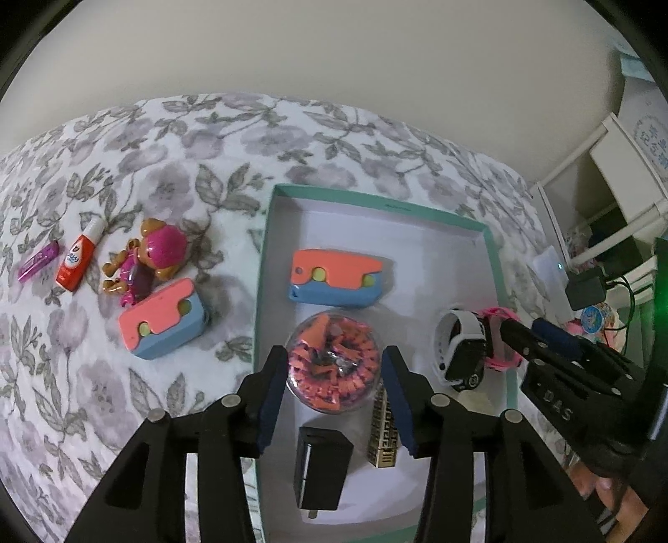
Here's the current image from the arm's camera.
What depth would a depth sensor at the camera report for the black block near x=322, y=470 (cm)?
around 12.4 cm

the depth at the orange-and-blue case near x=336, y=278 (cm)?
around 18.9 cm

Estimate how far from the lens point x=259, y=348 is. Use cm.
around 17.4 cm

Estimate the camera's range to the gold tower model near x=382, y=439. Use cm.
around 15.7 cm

